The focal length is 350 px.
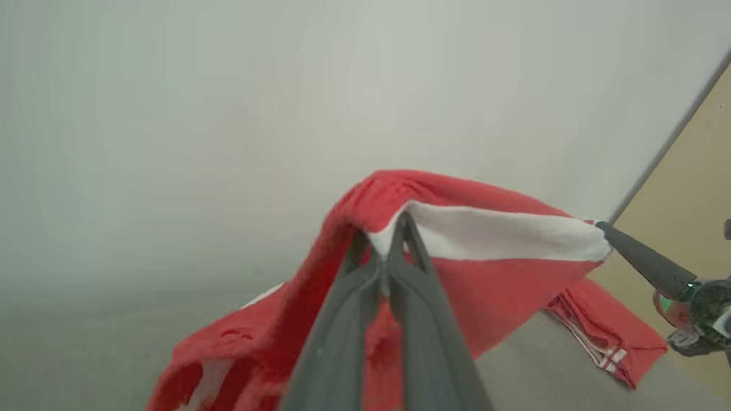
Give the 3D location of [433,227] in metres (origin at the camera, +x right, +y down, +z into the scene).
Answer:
(0.026, 0.008, 0.130)

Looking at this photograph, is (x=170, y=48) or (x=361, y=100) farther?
(x=361, y=100)

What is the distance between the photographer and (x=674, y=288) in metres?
0.242

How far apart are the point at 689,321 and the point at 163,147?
1.583 ft

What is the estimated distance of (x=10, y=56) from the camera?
0.261 meters

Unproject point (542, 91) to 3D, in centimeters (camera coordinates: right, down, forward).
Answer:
(31.6, -20.5, 60.0)

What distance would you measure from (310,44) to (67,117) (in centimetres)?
23.6

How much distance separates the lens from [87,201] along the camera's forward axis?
1.123 feet

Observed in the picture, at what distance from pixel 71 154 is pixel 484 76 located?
526mm

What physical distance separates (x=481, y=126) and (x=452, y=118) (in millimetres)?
72

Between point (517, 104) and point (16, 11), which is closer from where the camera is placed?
point (16, 11)

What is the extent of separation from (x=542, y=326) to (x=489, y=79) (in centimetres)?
38.2

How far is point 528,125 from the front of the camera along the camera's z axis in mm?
638

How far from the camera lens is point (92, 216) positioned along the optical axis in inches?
13.86

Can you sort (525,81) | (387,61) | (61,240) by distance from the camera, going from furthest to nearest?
(525,81)
(387,61)
(61,240)

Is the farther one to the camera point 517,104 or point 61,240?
point 517,104

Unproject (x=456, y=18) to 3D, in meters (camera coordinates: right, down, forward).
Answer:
(0.120, -0.246, 0.446)

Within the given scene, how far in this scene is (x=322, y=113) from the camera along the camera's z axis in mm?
430

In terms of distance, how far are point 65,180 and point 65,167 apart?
0.013 metres

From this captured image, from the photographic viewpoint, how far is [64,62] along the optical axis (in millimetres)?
281

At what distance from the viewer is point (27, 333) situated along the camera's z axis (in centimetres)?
24.2

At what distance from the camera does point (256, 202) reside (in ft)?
1.465

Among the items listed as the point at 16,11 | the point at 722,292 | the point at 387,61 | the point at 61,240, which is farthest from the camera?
the point at 387,61
